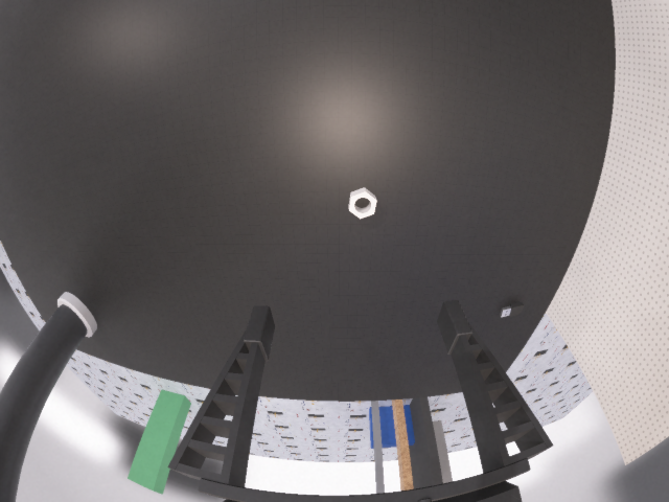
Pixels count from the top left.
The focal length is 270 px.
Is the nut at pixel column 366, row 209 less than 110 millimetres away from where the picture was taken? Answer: Nope.
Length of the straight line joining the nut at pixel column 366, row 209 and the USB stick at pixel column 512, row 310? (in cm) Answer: 21.5 centimetres.
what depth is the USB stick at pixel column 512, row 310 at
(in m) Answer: 0.257 metres.
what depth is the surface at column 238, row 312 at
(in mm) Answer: 273 millimetres.
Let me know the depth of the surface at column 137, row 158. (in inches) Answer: 7.2 inches.
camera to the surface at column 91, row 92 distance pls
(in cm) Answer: 14.3 centimetres.
